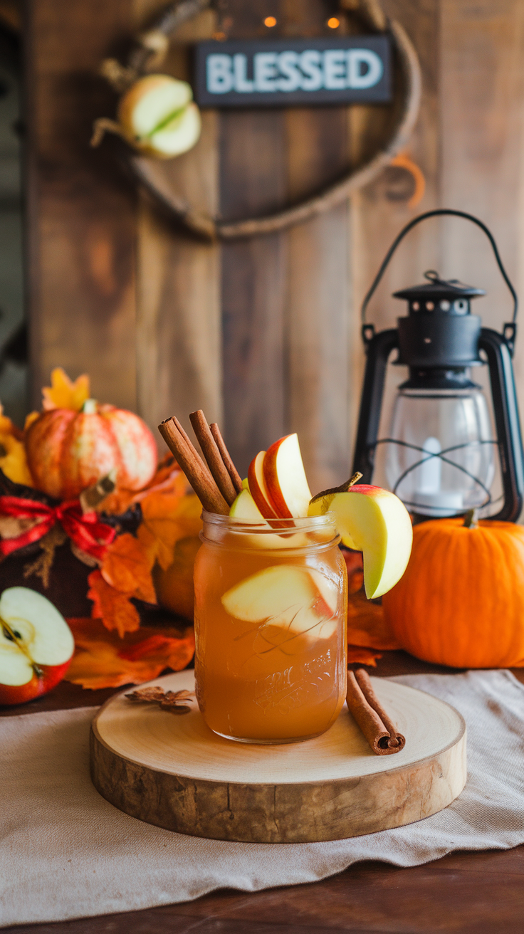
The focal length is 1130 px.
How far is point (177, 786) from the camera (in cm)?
55.7
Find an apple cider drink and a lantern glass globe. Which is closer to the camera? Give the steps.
Apple cider drink: at (271, 628), depth: about 58.7 cm
Lantern glass globe: at (441, 450), depth: about 96.6 cm
Comparison: 58.7 < 96.6
Answer: apple cider drink
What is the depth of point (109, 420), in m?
0.872
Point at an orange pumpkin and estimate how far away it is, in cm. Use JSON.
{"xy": [89, 449], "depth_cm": 84.5}
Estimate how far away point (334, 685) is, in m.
0.603
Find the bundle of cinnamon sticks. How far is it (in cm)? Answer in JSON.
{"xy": [199, 472], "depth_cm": 62.2}
